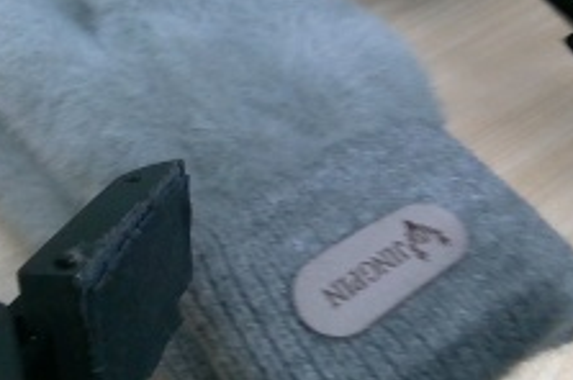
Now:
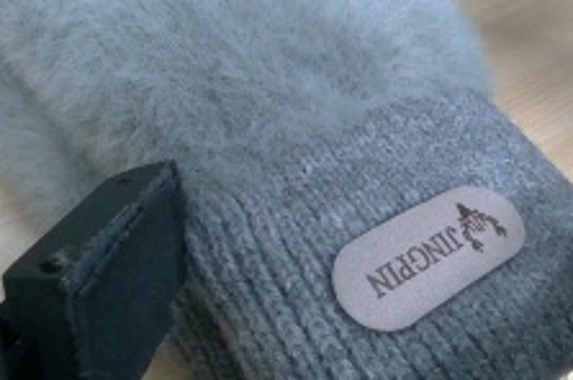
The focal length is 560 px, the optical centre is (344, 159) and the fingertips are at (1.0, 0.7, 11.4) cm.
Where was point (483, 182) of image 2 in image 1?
[431, 199]
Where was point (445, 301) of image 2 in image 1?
[394, 306]
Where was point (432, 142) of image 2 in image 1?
[385, 169]
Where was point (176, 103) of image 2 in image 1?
[154, 154]
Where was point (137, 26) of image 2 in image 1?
[120, 91]
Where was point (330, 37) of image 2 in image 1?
[288, 86]
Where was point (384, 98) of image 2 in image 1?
[339, 135]
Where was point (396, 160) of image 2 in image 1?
[352, 188]
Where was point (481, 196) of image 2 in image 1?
[428, 212]
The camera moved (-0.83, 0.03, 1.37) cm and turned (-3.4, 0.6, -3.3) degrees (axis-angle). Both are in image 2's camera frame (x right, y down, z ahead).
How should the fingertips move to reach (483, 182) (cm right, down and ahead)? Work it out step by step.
Same point in image 1: (431, 199)
Lens distortion: small
Without the rotation = (431, 199) rotated by (3.4, -0.6, 3.3) degrees = (423, 170)
Disparity in x = 423 - 483 = -60 px
Pixels from centre = 423 - 344 = 79 px
Depth = (focal length · move right - pixels from centre · move ahead) / disparity = (560 · (-0.83) - 79 · 1.37) / (-60) = (-464.8 - 108.23) / (-60) = -573.03 / (-60) = 9.6 cm
Right of the camera = (x - centre x) · depth / focal length = (483 - 344) · 9.6 / 560 = 2.4 cm
Down from the camera = (y - centre y) · depth / focal length = (182 - 159) · 9.6 / 560 = 0.4 cm
Offset = (right, down, depth) - fingertips = (2.4, 0.4, 9.6) - (1.0, 0.7, 11.4) = (1.4, -0.3, -1.8) cm
Between the fingers? yes
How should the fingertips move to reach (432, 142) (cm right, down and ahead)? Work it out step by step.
Same point in image 1: (385, 169)
Lens distortion: small
Without the rotation = (385, 169) rotated by (3.4, -0.6, 3.3) degrees = (379, 138)
Disparity in x = 379 - 432 = -53 px
Pixels from centre = 379 - 344 = 35 px
Depth = (focal length · move right - pixels from centre · move ahead) / disparity = (560 · (-0.83) - 35 · 1.37) / (-53) = (-464.8 - 47.95) / (-53) = -512.75 / (-53) = 9.7 cm
Right of the camera = (x - centre x) · depth / focal length = (432 - 344) · 9.7 / 560 = 1.5 cm
Down from the camera = (y - centre y) · depth / focal length = (142 - 159) · 9.7 / 560 = -0.3 cm
Offset = (right, down, depth) - fingertips = (1.5, -0.3, 9.7) - (1.0, 0.7, 11.4) = (0.5, -1.0, -1.7) cm
Between the fingers? maybe
